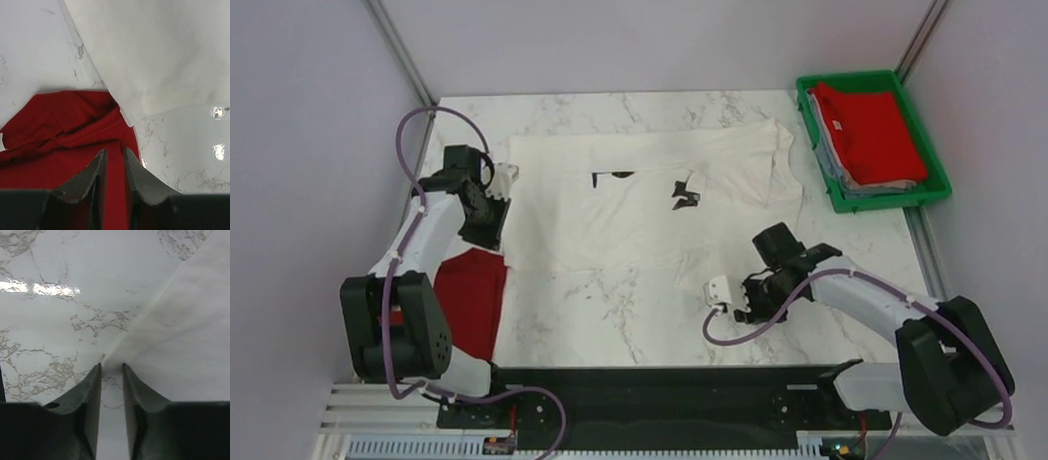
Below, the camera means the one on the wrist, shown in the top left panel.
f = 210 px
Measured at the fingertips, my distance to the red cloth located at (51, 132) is 0.105m.
